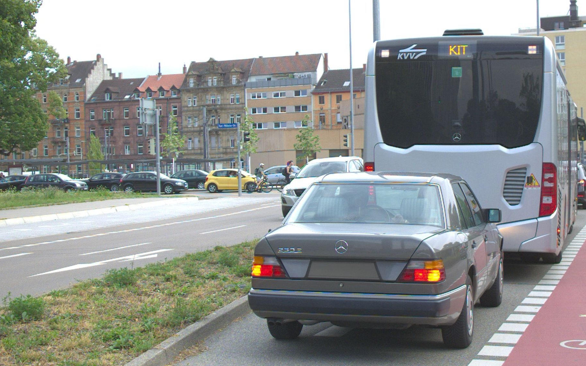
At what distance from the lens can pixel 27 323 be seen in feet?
32.7

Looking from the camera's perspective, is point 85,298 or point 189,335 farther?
point 85,298

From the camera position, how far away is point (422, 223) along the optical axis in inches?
360

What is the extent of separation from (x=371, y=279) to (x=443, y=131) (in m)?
6.31

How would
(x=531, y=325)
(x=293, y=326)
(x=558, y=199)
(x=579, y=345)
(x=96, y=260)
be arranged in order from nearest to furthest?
1. (x=293, y=326)
2. (x=579, y=345)
3. (x=531, y=325)
4. (x=558, y=199)
5. (x=96, y=260)

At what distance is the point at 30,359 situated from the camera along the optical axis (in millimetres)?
8076

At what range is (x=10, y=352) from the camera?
8.42 metres

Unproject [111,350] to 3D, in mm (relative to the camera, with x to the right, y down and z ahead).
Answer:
(-1393, 1284, 8521)

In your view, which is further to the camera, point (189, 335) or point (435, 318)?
point (189, 335)

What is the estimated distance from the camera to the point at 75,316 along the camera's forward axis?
10.6 m

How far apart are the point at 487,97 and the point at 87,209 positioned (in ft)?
81.8

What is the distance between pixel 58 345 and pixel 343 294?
7.75ft

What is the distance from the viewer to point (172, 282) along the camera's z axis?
533 inches

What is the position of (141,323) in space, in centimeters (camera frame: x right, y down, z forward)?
(-138, 127, 1007)

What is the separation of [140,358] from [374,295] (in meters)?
1.78

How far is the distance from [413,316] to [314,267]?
0.84 meters

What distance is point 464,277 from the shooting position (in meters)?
8.60

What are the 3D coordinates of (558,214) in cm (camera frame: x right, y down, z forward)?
(333, 40, 1391)

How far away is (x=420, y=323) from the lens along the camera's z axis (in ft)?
26.6

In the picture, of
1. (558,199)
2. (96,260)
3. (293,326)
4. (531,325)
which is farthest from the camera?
(96,260)

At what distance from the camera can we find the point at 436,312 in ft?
26.4

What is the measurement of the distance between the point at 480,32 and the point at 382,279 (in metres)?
7.27

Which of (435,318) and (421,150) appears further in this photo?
(421,150)
